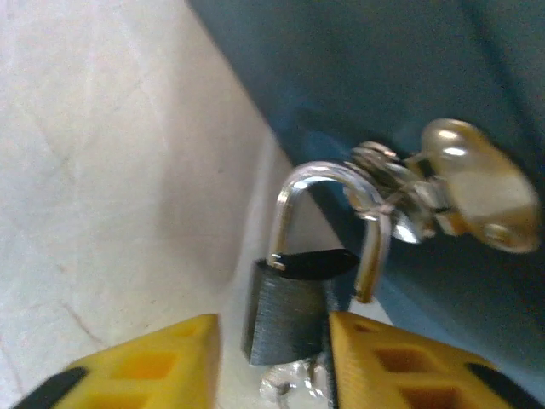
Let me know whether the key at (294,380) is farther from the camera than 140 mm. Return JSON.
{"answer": false}
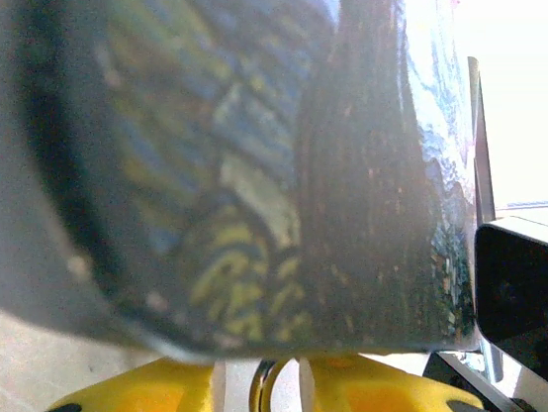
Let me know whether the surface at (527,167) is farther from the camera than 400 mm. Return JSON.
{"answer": true}
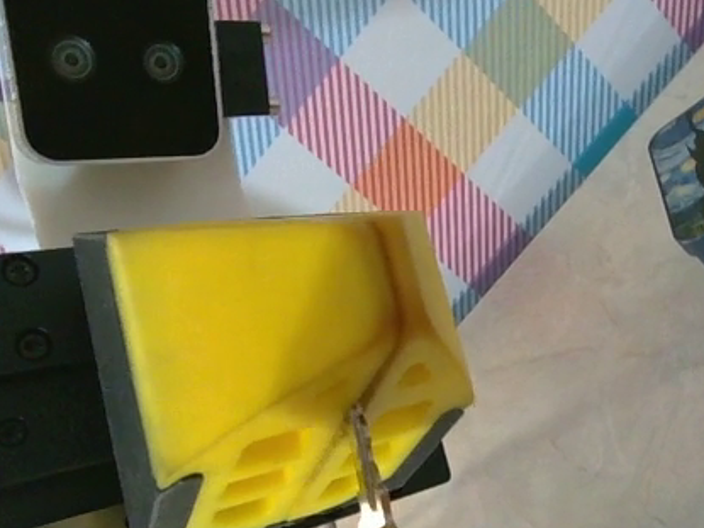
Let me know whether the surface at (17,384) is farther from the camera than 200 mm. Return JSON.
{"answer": false}
